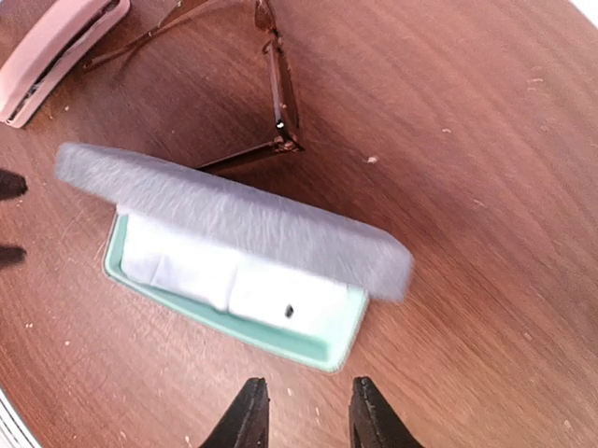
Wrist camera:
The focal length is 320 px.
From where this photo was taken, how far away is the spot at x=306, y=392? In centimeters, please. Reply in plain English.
The depth is 17.8 cm.
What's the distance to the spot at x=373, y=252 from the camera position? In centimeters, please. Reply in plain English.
9.9 cm or so.
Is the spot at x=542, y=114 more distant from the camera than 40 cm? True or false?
false
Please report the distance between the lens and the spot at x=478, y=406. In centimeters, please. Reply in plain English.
I'd say 16.7 cm.
